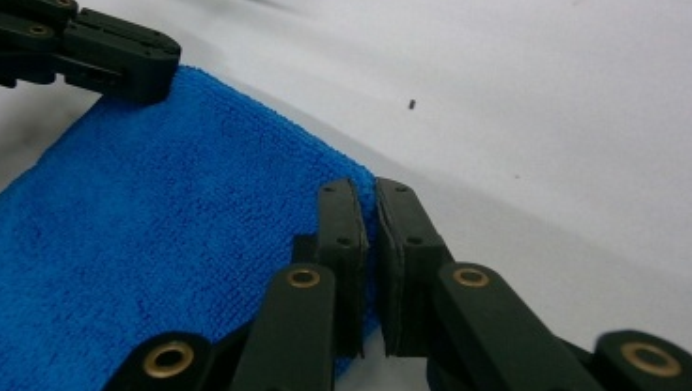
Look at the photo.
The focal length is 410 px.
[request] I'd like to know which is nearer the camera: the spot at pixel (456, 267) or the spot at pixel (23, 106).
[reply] The spot at pixel (456, 267) is nearer the lens.
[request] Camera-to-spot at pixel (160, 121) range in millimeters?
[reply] 157 millimeters or so.
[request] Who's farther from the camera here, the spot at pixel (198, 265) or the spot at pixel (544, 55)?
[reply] The spot at pixel (544, 55) is further away.
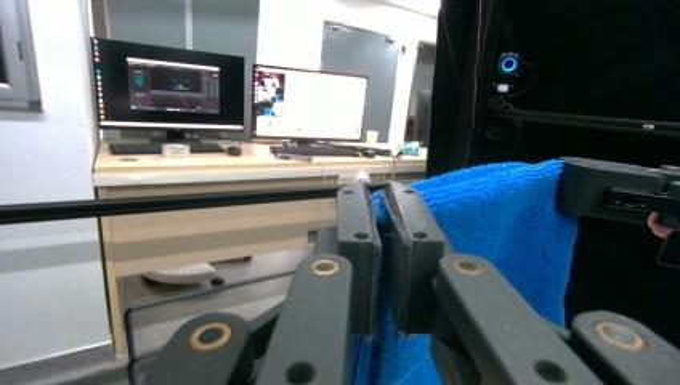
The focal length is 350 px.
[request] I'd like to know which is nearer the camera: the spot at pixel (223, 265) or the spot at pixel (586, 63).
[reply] The spot at pixel (586, 63) is nearer the lens.
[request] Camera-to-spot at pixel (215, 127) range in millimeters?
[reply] 1665 millimeters or so.
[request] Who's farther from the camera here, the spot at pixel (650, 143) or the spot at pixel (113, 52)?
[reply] The spot at pixel (113, 52) is further away.
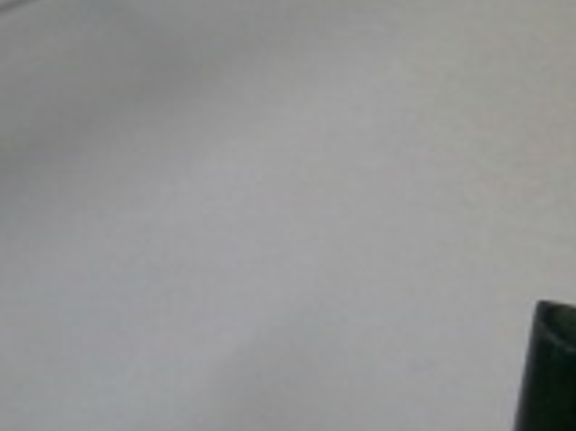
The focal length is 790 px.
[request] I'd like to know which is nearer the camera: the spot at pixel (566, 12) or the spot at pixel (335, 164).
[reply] The spot at pixel (335, 164) is nearer the lens.
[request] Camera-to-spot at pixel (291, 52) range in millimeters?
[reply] 216 millimeters or so.
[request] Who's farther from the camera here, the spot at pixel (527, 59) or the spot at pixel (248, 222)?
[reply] The spot at pixel (527, 59) is further away.
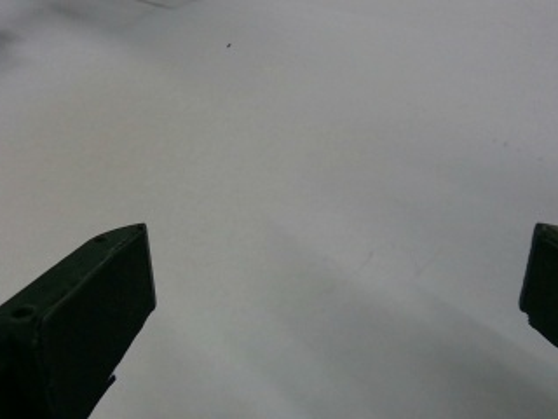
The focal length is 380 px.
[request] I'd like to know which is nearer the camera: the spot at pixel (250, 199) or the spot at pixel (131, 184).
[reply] The spot at pixel (250, 199) is nearer the lens.
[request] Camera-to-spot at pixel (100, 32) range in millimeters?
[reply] 343 millimeters or so.
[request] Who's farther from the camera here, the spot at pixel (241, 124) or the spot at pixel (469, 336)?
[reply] The spot at pixel (241, 124) is further away.
